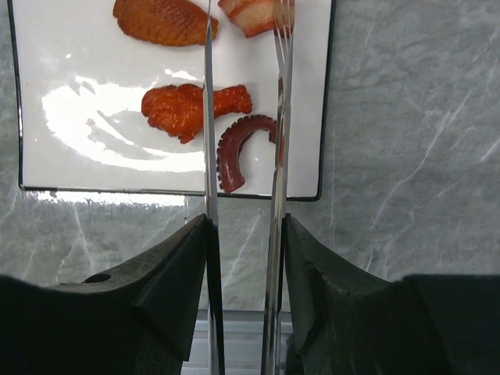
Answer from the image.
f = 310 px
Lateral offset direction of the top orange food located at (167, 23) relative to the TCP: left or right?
left
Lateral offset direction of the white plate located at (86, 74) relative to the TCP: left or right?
left
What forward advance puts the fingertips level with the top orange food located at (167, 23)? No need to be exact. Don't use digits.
five inches
